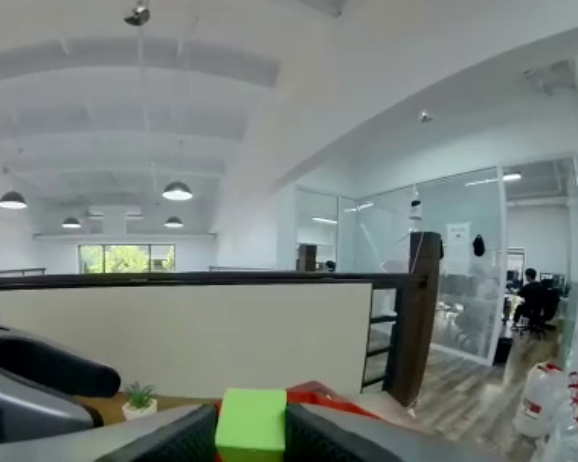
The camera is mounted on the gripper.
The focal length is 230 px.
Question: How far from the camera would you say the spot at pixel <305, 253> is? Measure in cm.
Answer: Somewhere near 252.5cm.

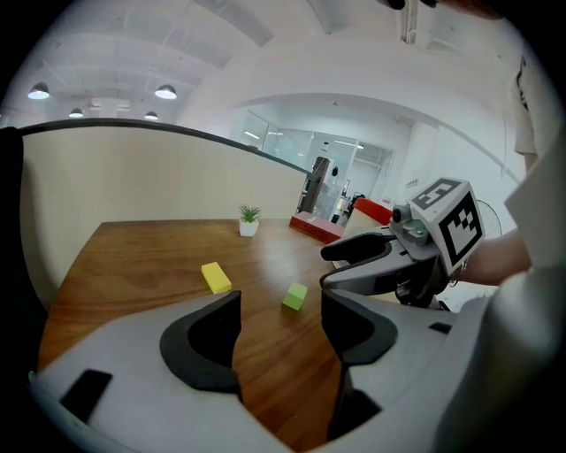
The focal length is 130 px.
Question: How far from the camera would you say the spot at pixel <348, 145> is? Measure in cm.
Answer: Somewhere near 291.0cm.

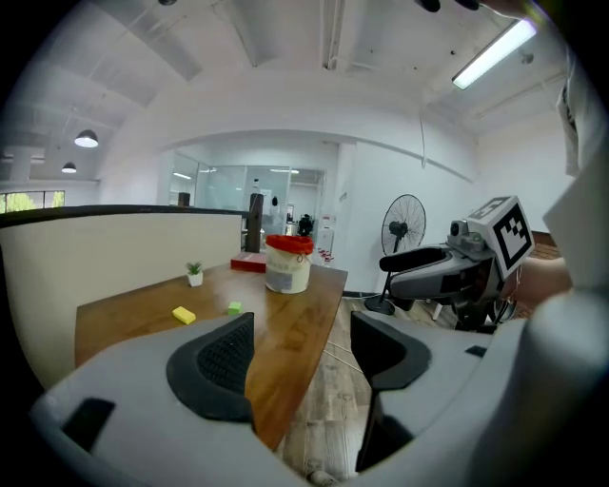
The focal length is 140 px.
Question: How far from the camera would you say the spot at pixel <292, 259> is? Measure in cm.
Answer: Somewhere near 48.2cm.

